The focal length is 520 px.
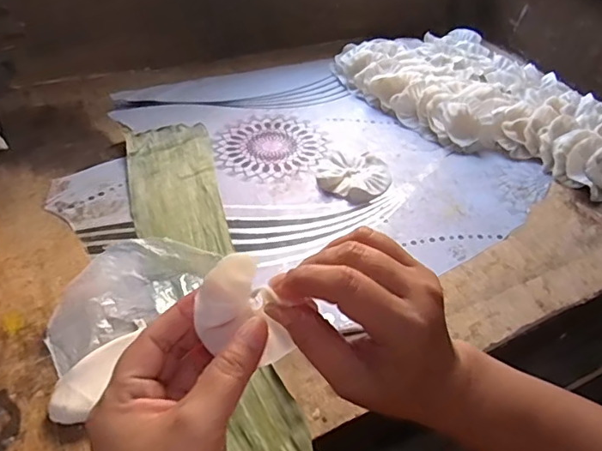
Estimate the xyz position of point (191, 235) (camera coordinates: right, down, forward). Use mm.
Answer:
(-94, 6, 475)

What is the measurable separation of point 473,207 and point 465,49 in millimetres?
323

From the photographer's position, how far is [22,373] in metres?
0.38

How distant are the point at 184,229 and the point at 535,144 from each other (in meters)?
0.38

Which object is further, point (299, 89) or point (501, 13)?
point (501, 13)

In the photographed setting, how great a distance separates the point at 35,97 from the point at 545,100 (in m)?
0.61

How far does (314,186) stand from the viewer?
52.6cm

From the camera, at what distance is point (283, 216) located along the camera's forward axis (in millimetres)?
497

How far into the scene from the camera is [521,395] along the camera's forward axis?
0.30 meters

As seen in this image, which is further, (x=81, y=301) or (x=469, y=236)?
(x=469, y=236)

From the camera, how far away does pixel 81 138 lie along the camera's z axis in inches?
22.80

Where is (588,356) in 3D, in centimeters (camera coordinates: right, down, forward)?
(40.9, 18.3, 71.8)

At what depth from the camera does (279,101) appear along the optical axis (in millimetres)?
647

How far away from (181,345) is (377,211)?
267 mm

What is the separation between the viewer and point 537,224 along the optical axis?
488mm

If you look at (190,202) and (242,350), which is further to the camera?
(190,202)

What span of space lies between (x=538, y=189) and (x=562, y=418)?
0.29 meters

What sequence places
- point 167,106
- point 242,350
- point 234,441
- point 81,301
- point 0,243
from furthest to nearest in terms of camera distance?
point 167,106, point 0,243, point 81,301, point 234,441, point 242,350

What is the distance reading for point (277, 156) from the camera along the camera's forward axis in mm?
565

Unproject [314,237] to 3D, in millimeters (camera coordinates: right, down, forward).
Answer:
(15, 9, 478)

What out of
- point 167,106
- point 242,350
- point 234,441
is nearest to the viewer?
point 242,350

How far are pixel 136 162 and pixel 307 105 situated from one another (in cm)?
21.7

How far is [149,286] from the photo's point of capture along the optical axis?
1.416ft
